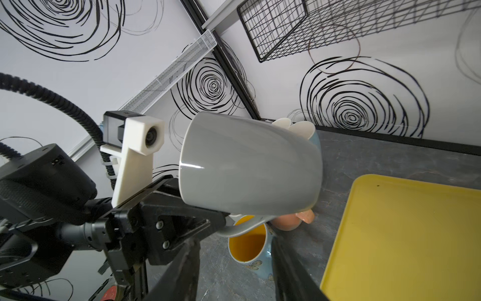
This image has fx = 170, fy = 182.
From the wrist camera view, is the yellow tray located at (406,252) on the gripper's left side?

no

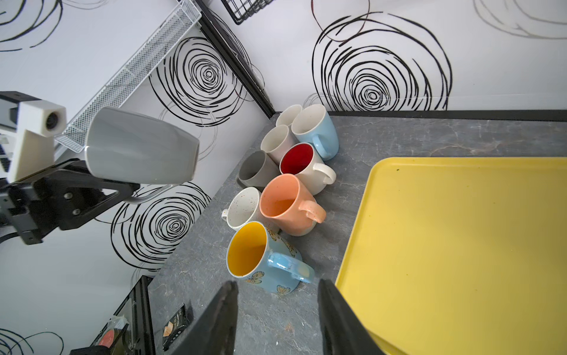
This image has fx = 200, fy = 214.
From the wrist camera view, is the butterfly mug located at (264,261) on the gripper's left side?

yes

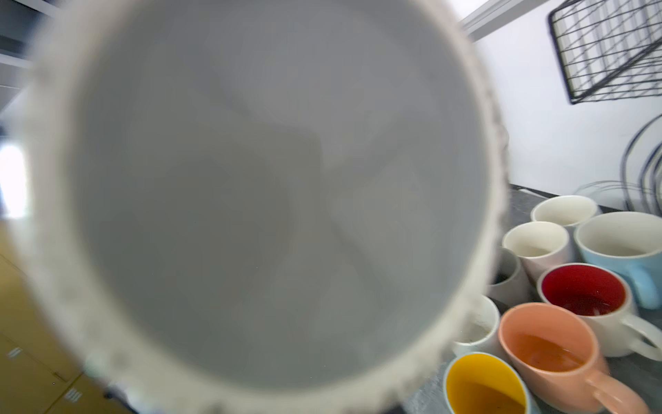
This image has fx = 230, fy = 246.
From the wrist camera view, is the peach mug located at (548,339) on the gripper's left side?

no

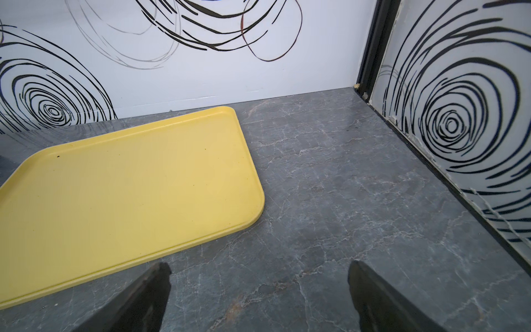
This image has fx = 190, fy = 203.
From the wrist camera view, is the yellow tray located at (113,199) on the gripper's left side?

yes

